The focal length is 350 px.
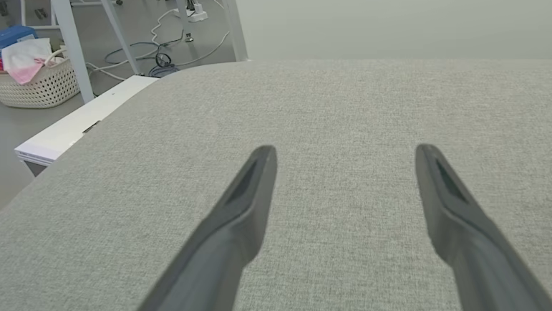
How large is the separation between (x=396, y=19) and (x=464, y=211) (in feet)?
2.084

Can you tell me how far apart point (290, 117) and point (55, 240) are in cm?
20.8

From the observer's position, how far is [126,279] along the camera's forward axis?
0.795ft

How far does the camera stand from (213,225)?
0.079 metres

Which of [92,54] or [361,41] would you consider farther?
[92,54]

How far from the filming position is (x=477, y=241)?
67mm

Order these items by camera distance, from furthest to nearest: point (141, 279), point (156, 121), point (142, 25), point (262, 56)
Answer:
1. point (142, 25)
2. point (262, 56)
3. point (156, 121)
4. point (141, 279)

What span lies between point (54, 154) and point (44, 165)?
5.1 centimetres

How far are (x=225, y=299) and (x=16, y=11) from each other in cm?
302.0

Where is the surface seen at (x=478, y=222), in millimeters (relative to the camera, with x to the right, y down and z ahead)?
(43, 14, 70)

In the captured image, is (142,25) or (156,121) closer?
(156,121)

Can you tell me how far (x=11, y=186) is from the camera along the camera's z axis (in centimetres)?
104.2

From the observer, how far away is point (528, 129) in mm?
264

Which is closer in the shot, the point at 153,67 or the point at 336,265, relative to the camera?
the point at 336,265

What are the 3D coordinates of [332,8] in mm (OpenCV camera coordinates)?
(108, -282, 646)

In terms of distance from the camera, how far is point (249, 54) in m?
0.776

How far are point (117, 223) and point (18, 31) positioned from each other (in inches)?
61.70

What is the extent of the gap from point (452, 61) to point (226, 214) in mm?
406

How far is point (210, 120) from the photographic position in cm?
36.7

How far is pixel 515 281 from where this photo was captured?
0.058m

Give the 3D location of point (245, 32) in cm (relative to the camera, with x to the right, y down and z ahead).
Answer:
(-6.2, -26.2, 74.5)

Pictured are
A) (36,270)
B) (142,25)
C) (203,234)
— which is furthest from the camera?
(142,25)

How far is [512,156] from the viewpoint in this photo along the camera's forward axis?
0.245 metres
